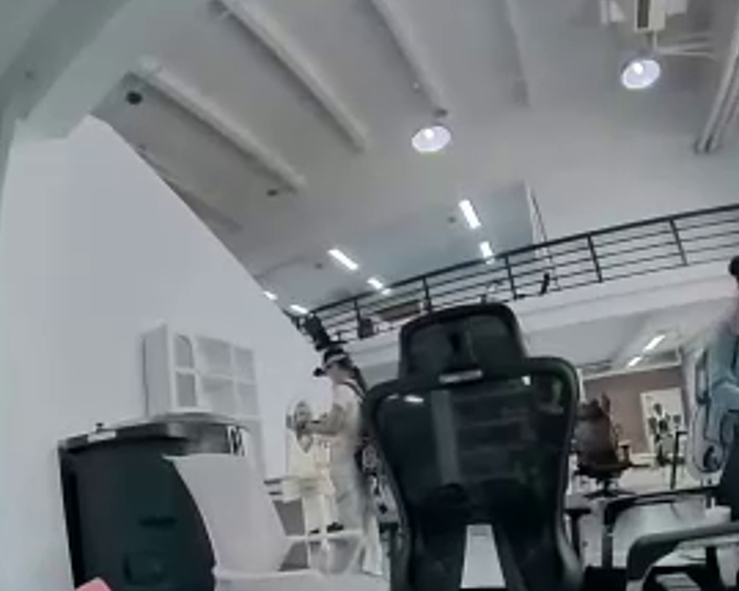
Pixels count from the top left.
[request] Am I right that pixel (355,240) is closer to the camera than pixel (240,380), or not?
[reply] Nope
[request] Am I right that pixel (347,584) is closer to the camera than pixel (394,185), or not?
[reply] Yep
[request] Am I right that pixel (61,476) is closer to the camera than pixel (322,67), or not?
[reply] Yep
